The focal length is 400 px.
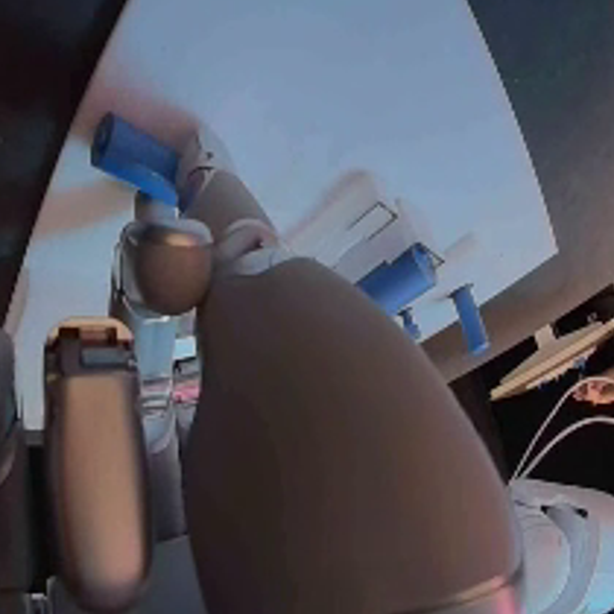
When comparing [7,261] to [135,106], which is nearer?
[135,106]

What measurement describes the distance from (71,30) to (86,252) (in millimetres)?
79

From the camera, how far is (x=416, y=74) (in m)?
0.13

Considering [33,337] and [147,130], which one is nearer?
[147,130]

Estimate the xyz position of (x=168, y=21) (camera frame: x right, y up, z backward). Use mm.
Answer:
(-34, 60, -87)

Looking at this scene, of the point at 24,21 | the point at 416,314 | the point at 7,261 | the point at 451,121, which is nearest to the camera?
the point at 24,21

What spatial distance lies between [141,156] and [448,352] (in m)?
0.50

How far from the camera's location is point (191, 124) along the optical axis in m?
0.12

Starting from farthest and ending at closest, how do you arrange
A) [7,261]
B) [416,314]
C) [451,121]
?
[416,314], [451,121], [7,261]

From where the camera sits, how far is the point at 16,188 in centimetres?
10.8

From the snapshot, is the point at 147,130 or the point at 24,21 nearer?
the point at 24,21

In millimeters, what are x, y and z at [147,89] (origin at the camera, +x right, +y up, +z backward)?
(-45, 50, -100)

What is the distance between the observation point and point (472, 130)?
0.17 metres

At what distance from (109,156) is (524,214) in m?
0.26

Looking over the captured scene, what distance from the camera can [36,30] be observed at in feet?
0.25

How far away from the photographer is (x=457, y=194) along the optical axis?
203mm

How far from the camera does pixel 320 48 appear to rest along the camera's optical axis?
111mm

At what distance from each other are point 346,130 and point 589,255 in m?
0.42

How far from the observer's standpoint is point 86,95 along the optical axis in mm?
92

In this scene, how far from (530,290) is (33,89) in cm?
48.7

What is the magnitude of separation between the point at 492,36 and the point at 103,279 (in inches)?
7.05

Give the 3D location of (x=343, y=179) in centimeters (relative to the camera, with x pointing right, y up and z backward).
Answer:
(1.6, 4.3, -16.4)

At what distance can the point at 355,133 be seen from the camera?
14.5 centimetres
